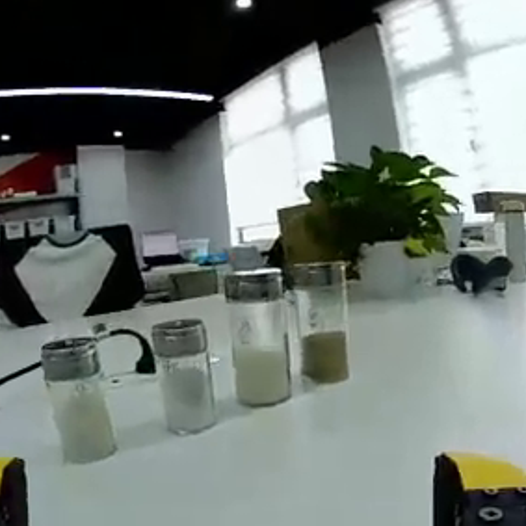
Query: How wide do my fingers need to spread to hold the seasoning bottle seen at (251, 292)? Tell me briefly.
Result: About 5.0 centimeters, judging by the image.
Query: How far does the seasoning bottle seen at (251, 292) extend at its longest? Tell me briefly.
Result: 12.1 centimeters.
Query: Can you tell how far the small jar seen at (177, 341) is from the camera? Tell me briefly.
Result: 29.8 centimeters, roughly.
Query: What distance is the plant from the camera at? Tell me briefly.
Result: I'd estimate 81.0 centimeters.
